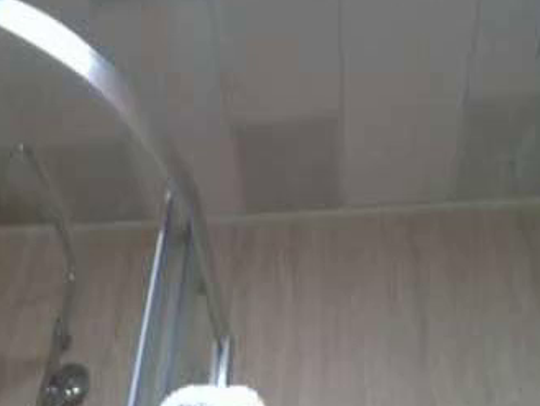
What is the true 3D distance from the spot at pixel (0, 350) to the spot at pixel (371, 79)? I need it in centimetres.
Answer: About 119.3 centimetres, straight-line.
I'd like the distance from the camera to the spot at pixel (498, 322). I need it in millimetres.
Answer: About 1416 millimetres from the camera.
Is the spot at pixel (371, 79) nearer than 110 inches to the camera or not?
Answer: yep
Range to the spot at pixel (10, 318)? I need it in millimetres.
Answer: The camera is 1546 millimetres from the spot at pixel (10, 318).
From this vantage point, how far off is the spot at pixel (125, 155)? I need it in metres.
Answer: Approximately 1.527 metres.
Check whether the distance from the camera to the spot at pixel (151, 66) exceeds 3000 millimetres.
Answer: nope
